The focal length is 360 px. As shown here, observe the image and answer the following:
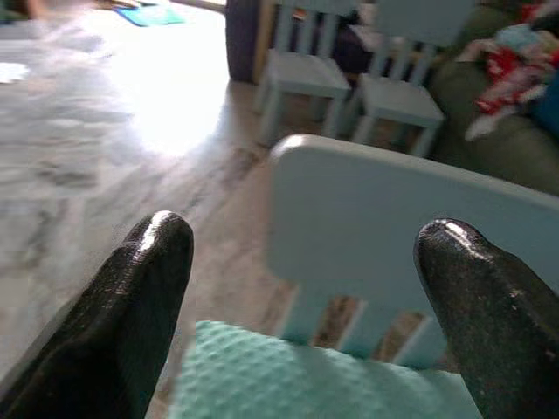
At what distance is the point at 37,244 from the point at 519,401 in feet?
3.567

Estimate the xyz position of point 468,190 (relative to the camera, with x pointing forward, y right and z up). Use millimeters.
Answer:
(325, 170, 19)

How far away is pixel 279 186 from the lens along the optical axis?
34.9 centimetres

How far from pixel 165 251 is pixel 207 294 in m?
0.866

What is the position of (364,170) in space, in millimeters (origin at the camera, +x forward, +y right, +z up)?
(327, 75, 38)

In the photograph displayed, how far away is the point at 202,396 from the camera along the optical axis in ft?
1.347

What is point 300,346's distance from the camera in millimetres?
482

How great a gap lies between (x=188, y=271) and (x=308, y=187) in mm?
252

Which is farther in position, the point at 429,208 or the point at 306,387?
the point at 306,387

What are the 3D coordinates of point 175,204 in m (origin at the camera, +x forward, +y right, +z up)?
(1.099, -0.330, 0.021)

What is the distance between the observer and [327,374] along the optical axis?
451 mm

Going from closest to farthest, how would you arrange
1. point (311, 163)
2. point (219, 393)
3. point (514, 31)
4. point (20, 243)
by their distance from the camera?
point (311, 163), point (219, 393), point (20, 243), point (514, 31)

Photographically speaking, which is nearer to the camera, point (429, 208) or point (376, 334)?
point (429, 208)

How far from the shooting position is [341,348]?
1.668 ft

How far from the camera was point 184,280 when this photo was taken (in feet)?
0.322

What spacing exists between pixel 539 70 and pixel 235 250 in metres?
1.030

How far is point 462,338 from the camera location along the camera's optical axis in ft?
0.267

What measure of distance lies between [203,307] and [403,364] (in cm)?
52.2

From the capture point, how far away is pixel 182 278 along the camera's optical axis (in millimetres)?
96

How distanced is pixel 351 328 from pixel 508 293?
0.454 meters

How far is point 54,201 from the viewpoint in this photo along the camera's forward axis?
3.336 ft

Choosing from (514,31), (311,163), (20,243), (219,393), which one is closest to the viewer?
(311,163)

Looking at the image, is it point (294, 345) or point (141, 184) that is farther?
point (141, 184)
